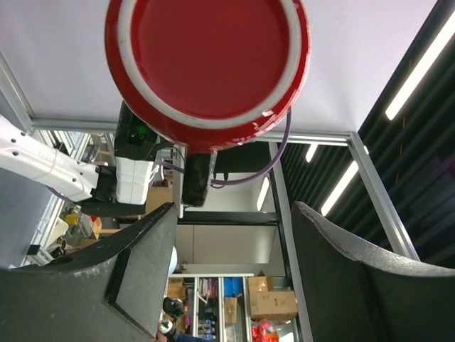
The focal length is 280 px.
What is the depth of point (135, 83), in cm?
9.9
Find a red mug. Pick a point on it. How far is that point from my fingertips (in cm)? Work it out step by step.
Where the fingertips would meet: pixel (232, 207), depth ~ 14.9 cm
Red mug: pixel (210, 71), depth ~ 10.5 cm
Ahead = object depth - fingertip depth = 10.5 - 14.9 = -4.4 cm
Right of the fingertips ~ -0.9 cm
Down from the fingertips ~ -5.7 cm
Straight-line distance = sqrt(ahead**2 + right**2 + down**2) = sqrt((-4.4)**2 + (-0.9)**2 + (-5.7)**2) = 7.3 cm
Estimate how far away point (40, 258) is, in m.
0.77
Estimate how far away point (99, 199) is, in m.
0.53
